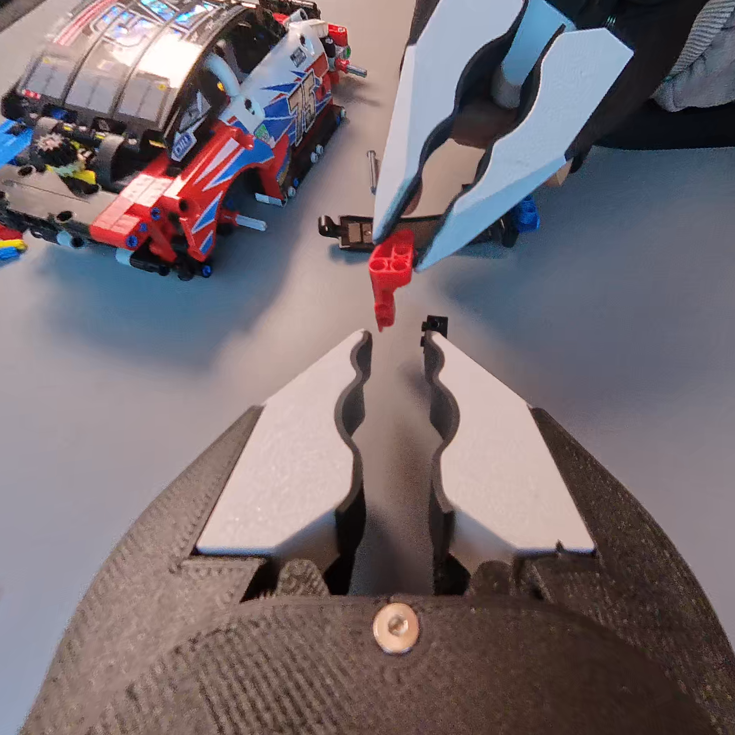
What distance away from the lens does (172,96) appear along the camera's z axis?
0.546 feet

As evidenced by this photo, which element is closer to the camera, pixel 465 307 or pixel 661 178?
pixel 465 307

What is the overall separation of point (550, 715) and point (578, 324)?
7.00 inches

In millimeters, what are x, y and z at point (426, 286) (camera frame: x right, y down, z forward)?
(32, -43, 198)

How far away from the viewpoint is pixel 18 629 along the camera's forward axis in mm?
141

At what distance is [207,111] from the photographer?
6.99 inches

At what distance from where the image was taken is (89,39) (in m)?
0.18

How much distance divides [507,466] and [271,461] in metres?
0.05

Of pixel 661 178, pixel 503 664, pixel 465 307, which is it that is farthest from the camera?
pixel 661 178

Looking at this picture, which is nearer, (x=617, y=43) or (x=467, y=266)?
(x=617, y=43)

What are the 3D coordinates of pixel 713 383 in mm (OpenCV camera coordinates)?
(165, 8, 166)

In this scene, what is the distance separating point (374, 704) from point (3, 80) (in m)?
0.43

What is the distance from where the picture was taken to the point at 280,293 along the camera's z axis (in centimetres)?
20.0

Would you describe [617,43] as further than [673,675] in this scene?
Yes

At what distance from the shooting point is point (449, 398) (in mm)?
97

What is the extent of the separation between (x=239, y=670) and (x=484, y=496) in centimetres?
4.6

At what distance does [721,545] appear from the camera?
0.14 m

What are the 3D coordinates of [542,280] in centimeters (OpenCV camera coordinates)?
(9.5, -4.7, 19.6)

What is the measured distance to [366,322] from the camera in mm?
190

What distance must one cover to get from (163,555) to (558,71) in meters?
0.18

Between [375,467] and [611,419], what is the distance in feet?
0.35

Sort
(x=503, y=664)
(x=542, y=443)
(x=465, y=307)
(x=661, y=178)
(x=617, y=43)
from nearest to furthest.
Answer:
(x=503, y=664) → (x=542, y=443) → (x=617, y=43) → (x=465, y=307) → (x=661, y=178)

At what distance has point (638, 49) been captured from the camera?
0.401ft
